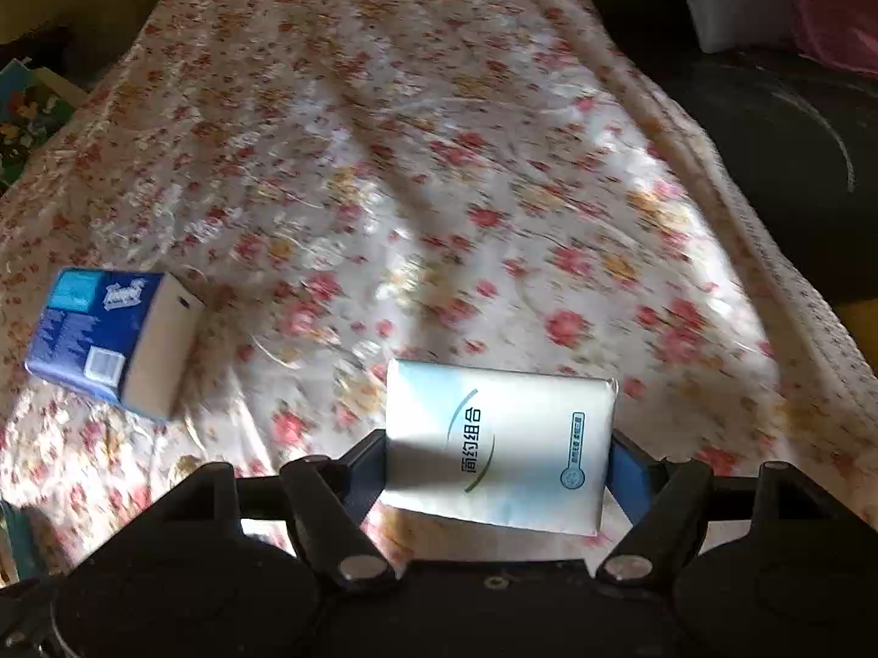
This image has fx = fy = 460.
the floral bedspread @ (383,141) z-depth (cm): 38.8
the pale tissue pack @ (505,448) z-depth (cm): 12.0
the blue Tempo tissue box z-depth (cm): 21.4
